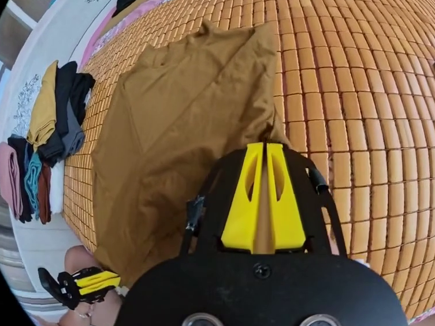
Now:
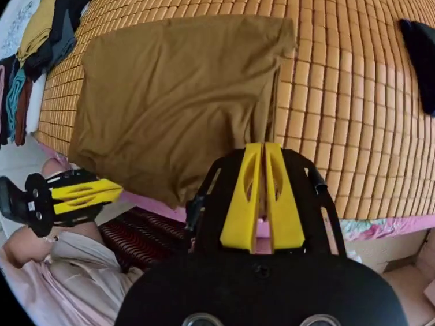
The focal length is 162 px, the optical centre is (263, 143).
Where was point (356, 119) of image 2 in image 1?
[403, 254]
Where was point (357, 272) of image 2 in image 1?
on the gripper
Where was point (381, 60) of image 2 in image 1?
[434, 148]
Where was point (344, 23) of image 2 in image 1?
[379, 103]
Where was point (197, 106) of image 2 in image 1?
hidden
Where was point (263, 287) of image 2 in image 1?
on the gripper
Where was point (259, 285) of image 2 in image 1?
on the gripper
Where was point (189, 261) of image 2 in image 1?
on the gripper
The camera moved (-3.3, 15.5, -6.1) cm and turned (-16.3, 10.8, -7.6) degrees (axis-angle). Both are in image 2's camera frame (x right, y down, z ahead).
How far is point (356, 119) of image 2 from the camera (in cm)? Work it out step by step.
Match in image 1: (403, 254)
Lens distortion: too large to triangulate
Estimated depth ≈ 25.4 cm
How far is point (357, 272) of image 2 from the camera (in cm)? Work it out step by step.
Match in image 1: it moves with the camera, so can't triangulate
Estimated depth ≈ 4.0 cm
